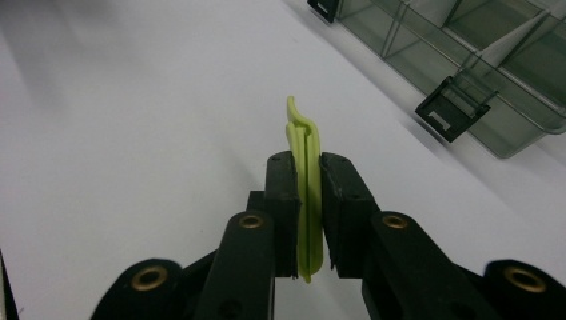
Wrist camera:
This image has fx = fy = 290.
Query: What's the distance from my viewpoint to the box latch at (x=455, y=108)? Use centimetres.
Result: 15.5 cm
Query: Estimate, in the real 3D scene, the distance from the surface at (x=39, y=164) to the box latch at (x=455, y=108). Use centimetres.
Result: 22.7 cm
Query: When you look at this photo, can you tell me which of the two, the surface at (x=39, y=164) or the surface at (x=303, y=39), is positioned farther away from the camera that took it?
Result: The surface at (x=303, y=39)
